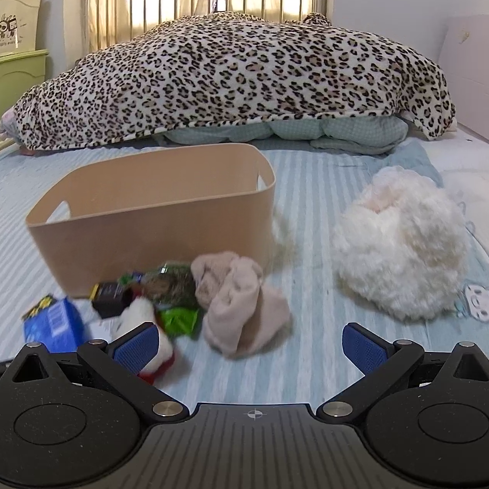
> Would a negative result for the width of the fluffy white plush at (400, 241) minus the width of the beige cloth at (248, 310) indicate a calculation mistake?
yes
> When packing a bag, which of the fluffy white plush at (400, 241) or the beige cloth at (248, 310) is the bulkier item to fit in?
the fluffy white plush
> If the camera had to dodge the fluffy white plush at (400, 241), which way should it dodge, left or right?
left
